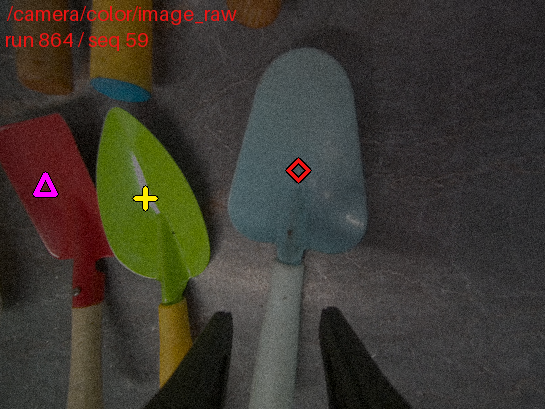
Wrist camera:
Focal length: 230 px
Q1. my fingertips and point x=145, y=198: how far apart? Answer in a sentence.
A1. That's about 11 centimetres.

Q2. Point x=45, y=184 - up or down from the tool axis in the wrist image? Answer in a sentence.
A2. The answer is up.

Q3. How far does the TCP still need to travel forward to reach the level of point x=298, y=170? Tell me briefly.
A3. Roughly 4 centimetres.

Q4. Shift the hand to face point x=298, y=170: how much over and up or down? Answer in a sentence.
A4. You'd go 1 centimetre to the right and 5 centimetres up.

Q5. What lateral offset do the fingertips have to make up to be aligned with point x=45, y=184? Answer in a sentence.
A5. My estimate is 16 centimetres to the left.

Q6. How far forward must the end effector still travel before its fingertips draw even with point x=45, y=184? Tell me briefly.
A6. Around 8 centimetres to go.

